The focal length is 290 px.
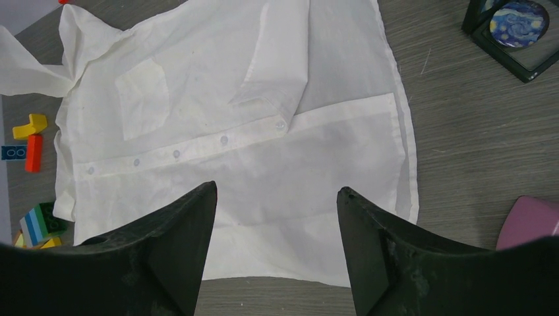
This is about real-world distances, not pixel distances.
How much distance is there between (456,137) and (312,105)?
0.158 meters

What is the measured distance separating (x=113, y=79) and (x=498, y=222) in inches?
22.69

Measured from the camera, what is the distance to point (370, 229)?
9.4 centimetres

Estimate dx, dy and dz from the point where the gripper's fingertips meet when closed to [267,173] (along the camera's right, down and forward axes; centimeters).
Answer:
(-1.4, 0.2, 22.2)

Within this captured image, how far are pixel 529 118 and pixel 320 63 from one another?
21.6 centimetres

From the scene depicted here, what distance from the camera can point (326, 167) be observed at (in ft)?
1.112

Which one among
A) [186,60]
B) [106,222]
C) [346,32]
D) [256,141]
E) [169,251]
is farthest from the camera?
[106,222]

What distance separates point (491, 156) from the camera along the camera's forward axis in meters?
0.273

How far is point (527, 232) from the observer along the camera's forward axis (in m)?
0.229

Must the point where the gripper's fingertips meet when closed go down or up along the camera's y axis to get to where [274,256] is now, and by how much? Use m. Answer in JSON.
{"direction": "down", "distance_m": 0.109}

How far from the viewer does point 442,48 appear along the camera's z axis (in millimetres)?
291

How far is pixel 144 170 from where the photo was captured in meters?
0.457

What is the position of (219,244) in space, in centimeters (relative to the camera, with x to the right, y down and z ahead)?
(-8.8, 12.1, 40.2)

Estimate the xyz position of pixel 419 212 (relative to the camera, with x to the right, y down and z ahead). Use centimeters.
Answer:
(14.6, 5.6, 29.9)

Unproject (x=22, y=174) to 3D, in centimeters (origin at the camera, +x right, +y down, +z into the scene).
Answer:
(-56.7, 3.5, 61.9)

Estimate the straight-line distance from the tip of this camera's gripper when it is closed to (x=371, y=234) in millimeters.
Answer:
65

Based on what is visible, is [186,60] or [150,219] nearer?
[150,219]

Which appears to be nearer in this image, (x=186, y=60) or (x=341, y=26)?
(x=341, y=26)

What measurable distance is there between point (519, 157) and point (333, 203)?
7.26 inches

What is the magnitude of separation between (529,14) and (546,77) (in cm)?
5.8

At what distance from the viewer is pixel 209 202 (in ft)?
0.445

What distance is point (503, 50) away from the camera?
26.2 centimetres

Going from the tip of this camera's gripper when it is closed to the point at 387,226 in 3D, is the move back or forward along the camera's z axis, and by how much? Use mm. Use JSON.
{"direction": "back", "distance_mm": 60}

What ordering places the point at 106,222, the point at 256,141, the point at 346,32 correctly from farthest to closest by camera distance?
the point at 106,222, the point at 256,141, the point at 346,32

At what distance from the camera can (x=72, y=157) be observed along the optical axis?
51.4 cm

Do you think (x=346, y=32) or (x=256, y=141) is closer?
(x=346, y=32)

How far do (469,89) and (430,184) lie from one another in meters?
0.102
